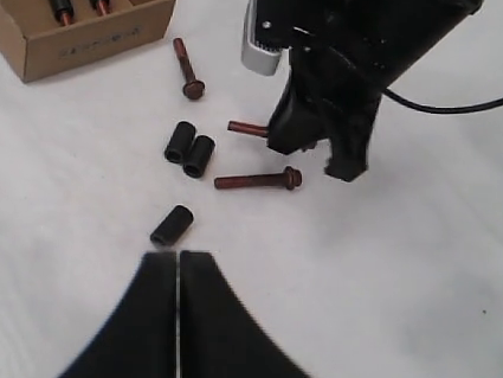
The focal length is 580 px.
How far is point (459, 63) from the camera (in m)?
0.674
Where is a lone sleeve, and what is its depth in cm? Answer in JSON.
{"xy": [171, 224], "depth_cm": 43.1}
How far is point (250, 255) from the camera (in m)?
0.453
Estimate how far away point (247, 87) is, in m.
0.565
